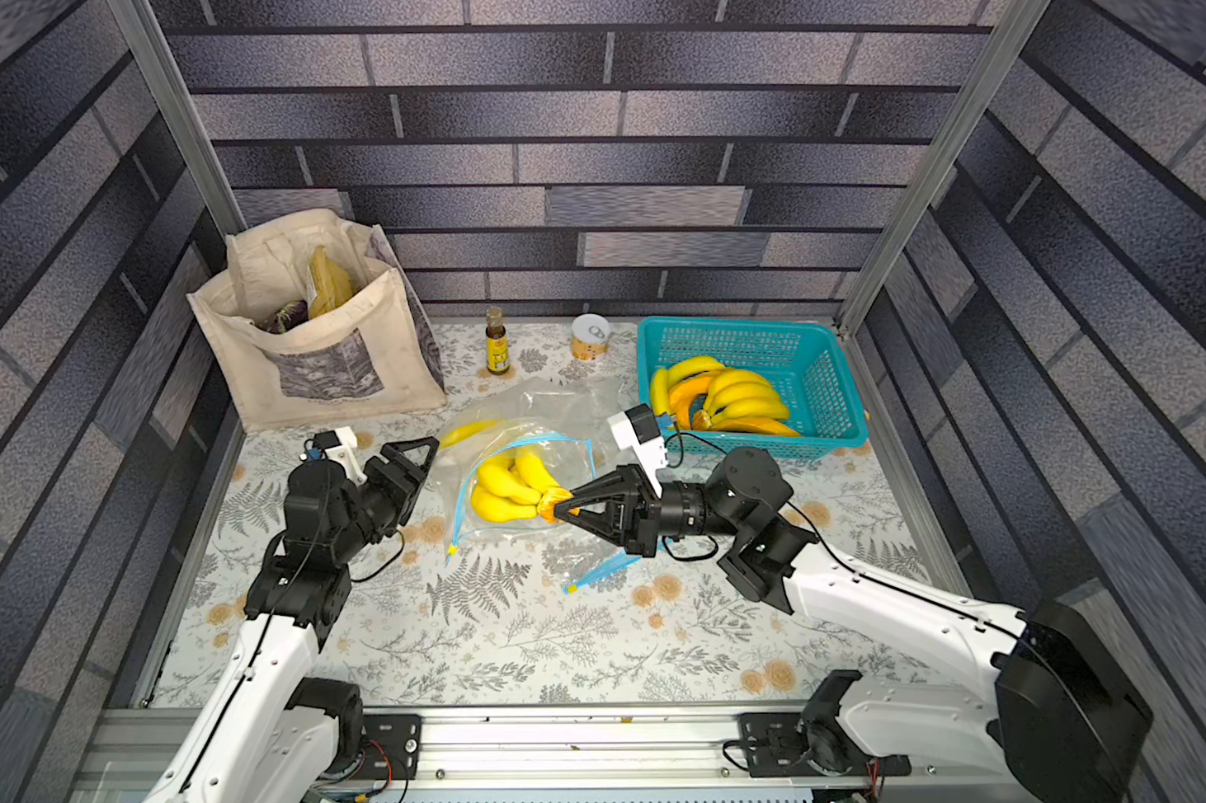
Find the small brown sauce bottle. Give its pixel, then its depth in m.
(497, 335), 1.075 m
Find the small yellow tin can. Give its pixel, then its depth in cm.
(589, 331), 113.7 cm
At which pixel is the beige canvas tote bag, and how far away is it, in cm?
(312, 318), 85.1 cm
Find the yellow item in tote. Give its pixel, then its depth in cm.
(334, 284), 96.9 cm
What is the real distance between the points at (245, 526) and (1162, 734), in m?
1.187
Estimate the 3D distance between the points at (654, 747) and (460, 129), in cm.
94.0
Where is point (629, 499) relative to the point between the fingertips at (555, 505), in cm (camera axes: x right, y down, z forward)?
7.6, -1.3, -2.6
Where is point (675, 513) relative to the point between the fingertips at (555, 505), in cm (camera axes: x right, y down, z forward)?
12.4, 0.4, -1.8
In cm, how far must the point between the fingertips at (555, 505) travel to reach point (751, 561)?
20.6
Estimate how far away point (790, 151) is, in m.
0.994
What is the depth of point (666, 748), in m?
0.787
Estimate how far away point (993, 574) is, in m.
0.883
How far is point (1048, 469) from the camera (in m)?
0.780
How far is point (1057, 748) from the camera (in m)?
0.410
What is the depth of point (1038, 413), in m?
0.794
